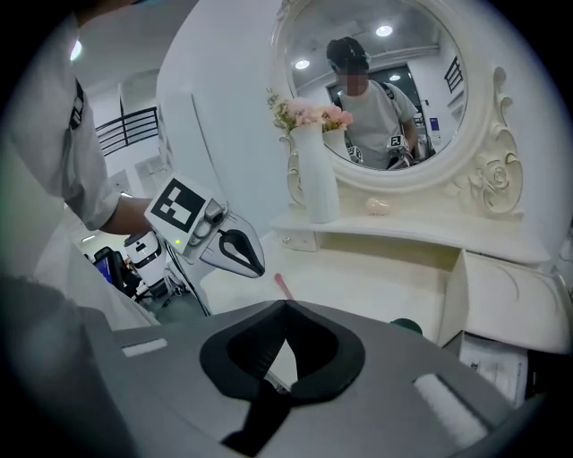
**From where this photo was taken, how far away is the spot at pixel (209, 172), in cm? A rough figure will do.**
85 centimeters.

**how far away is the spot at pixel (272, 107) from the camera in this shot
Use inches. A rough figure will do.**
9 inches.

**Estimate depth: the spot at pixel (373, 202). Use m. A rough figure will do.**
0.30 meters.

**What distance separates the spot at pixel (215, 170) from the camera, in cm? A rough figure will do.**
88 centimeters.

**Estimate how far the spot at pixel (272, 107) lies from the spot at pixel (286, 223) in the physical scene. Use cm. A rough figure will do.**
32 centimeters.

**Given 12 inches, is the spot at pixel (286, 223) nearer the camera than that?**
No.

